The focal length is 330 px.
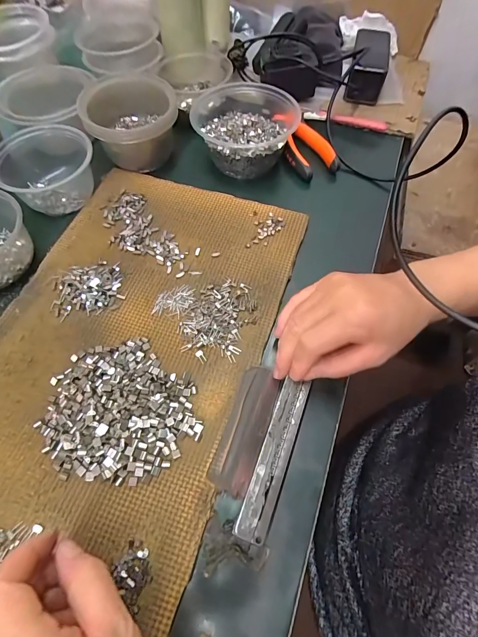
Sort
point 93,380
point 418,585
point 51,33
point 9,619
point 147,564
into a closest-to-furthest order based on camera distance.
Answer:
point 9,619, point 418,585, point 147,564, point 93,380, point 51,33

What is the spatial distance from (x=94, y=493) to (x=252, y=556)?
13.0 cm

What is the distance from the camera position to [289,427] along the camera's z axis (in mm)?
259

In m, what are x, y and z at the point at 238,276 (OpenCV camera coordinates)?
(0.000, -0.046, 0.353)

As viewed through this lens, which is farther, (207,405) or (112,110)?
(112,110)

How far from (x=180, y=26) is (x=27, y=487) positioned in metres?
0.644

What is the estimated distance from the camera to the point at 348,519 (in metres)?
0.311

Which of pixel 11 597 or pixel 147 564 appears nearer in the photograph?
pixel 11 597

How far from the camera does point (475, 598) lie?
0.150 m

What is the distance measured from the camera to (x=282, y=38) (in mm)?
461

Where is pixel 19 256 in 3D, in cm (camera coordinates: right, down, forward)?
(-23.9, -6.7, 35.5)

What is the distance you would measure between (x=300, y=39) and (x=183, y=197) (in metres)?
0.300

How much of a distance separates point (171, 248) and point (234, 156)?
14.4 cm

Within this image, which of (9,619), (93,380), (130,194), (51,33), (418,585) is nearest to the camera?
(9,619)

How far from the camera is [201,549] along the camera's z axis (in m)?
0.245

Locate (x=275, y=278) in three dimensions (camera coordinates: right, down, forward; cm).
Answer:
(3.9, -4.4, 35.3)

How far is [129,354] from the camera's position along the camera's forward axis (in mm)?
304

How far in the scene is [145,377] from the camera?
0.295 m

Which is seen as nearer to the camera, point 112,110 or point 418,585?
point 418,585

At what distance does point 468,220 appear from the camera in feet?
1.398

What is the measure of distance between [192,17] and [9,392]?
1.915ft

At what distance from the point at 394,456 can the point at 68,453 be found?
0.278m

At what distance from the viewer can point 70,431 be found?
0.270 m
